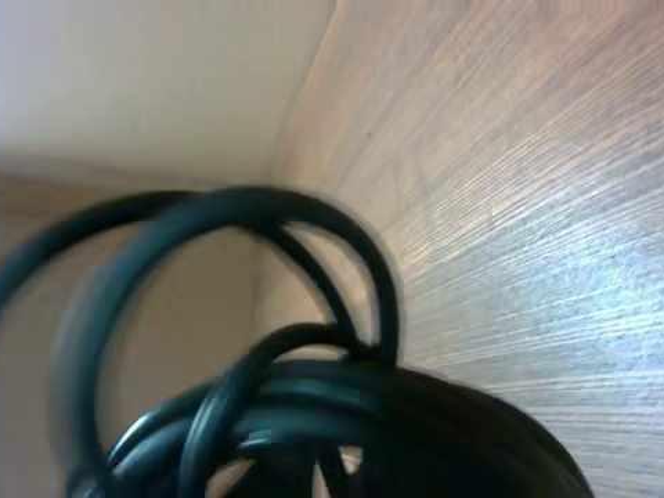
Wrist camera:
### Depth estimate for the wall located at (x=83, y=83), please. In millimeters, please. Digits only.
690

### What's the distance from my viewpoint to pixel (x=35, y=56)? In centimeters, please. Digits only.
63.6

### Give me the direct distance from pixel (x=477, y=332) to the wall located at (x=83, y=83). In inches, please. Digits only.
27.5

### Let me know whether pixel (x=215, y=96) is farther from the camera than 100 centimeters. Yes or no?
no

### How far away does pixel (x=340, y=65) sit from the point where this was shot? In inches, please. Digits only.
20.5

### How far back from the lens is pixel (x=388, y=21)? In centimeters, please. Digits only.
40.5

